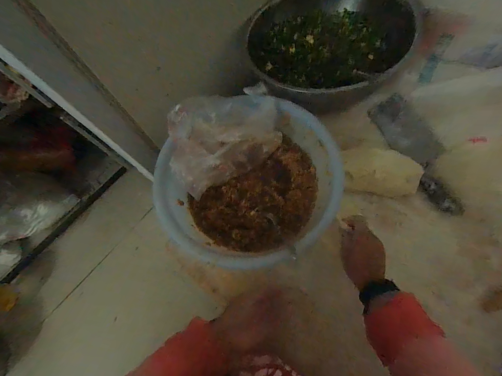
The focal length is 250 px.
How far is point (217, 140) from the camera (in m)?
0.446
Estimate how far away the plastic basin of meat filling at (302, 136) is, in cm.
48.1
